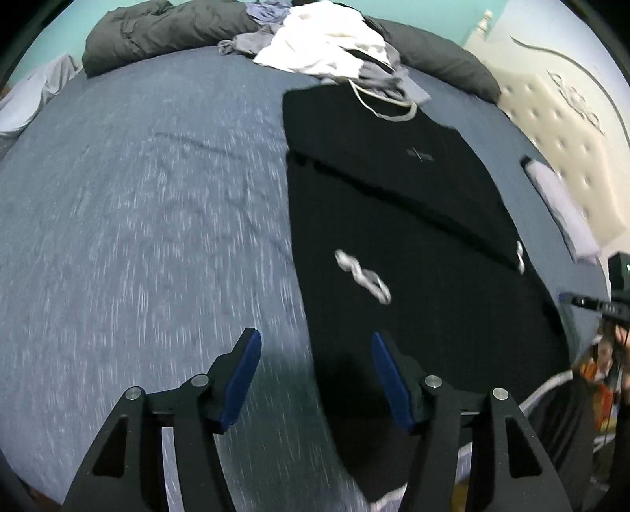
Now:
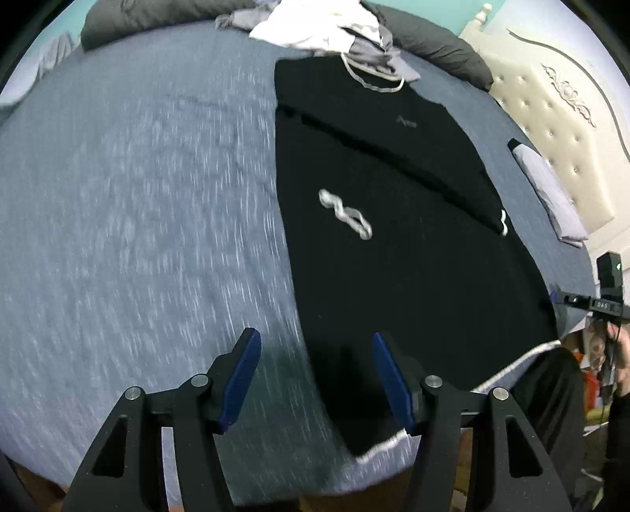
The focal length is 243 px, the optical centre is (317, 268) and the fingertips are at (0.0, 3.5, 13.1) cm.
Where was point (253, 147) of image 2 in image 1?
[265, 201]
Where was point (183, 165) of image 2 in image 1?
[193, 225]
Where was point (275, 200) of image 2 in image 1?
[291, 264]
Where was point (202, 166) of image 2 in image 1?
[212, 225]
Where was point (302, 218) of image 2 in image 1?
[318, 277]
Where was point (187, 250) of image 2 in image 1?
[205, 322]
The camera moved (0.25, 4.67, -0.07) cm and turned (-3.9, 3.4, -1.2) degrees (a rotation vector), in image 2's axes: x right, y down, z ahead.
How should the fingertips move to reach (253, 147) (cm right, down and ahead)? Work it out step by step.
Same point in image 1: (265, 201)
Lens distortion: too large to triangulate
Depth by eye: about 24.5 cm
Right of the camera: about -7.4 cm
Down from the camera: about -13.8 cm
From the fingertips = (right, down, depth) - fingertips = (-7.4, -13.8, 24.5) - (0.0, 3.5, 13.1) = (-7.4, -17.3, 11.4) cm
If I closed now, would that point be between the fingertips? no
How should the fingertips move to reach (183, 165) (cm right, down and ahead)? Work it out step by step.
Same point in image 1: (193, 225)
Lens distortion: too large to triangulate
Depth by eye: about 20.9 cm
Right of the camera: about -14.0 cm
Down from the camera: about -10.8 cm
From the fingertips = (right, down, depth) - fingertips = (-14.0, -10.8, 20.9) - (0.0, 3.5, 13.1) = (-14.0, -14.3, 7.8) cm
If I closed now, would that point be between the fingertips? no
